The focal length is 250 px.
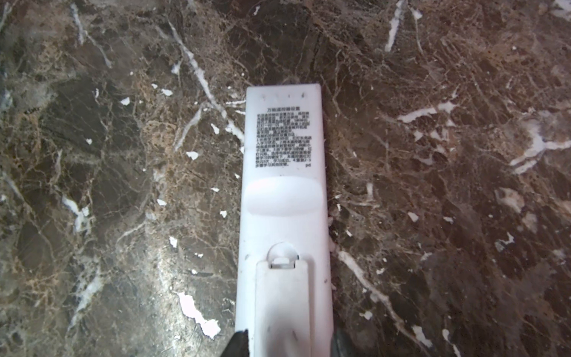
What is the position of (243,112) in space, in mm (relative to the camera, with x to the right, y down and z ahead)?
(-30, -43, 183)

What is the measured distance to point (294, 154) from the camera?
14.7 centimetres

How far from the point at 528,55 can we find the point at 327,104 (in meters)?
0.146

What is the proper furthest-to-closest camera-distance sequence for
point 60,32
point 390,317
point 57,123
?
point 60,32, point 57,123, point 390,317

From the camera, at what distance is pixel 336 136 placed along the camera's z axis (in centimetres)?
17.2

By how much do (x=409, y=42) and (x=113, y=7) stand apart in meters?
0.244

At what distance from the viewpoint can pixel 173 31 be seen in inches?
8.45

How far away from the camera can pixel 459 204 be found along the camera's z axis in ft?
0.493

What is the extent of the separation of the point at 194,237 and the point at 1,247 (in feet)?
0.407

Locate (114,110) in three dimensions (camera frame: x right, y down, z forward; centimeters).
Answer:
(-12.5, -4.6, 19.1)

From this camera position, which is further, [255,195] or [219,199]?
[219,199]

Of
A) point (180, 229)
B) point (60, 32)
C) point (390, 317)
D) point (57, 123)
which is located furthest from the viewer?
point (60, 32)

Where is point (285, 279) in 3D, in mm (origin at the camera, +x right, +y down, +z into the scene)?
(0, 47, 121)

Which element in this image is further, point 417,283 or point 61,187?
point 61,187

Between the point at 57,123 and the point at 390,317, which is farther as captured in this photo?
the point at 57,123

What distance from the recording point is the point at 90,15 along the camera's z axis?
0.228 metres

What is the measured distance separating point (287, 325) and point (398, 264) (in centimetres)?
7.1

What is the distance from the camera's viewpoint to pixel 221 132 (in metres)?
0.178

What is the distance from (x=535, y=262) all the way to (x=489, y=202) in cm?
3.7

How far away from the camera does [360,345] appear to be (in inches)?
5.01

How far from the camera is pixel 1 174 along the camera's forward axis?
0.583 feet

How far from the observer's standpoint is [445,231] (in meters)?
0.145

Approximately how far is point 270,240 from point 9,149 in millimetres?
203
